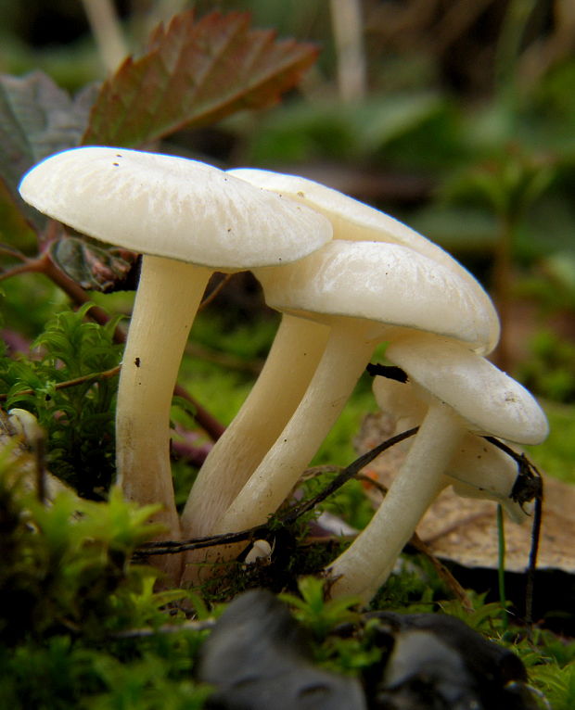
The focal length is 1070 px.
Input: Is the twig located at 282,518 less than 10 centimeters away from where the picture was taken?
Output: No
